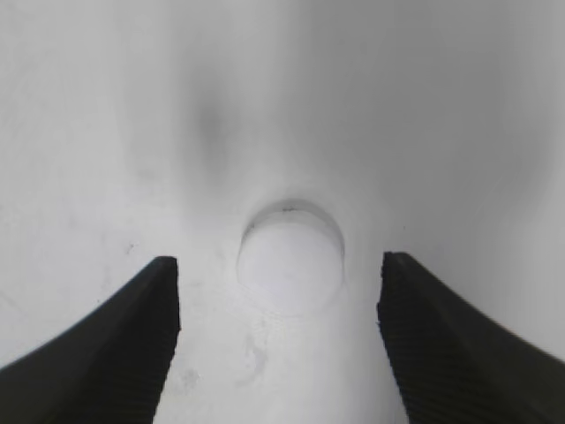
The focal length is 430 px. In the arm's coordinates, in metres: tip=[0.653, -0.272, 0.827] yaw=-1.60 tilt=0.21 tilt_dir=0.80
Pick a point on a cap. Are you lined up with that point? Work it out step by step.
Cap: pixel (290, 256)
Going straight down, the gripper lands at: (293, 241)
Gap right in the picture ≈ -0.001 m
Gap up in the picture ≈ -0.007 m
Picture right, in the arm's axes = (cos(yaw), sin(yaw)) = (cos(-1.60), sin(-1.60)) = (-0.029, -1.000)
Picture up, in the arm's axes = (-sin(yaw), cos(yaw)) = (1.000, -0.029)
Move = gap right × picture right + gap up × picture up = -0.001 × (-0.029, -1.000) + (-0.007) × (1.000, -0.029) = (-0.007, 0.001) m
New position = tip + move = (0.653, -0.272) + (-0.007, 0.001) = (0.646, -0.271) m
Length of the move = √((-0.007)² + 0.001²) = 0.007 m
Lined up (within 0.02 m)? 0.007 < 0.02, so yes
